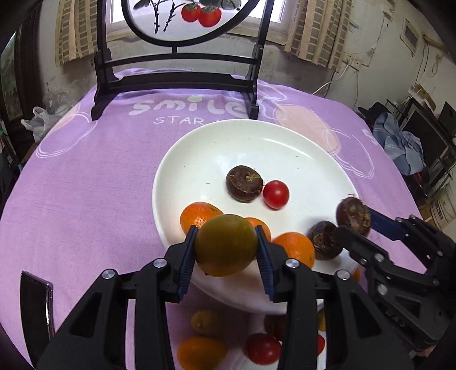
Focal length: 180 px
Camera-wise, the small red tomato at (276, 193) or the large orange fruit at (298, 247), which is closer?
The large orange fruit.
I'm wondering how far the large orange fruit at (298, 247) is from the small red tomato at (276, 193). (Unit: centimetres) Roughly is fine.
Approx. 7 centimetres.
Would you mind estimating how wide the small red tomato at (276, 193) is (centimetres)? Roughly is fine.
Approx. 3 centimetres.
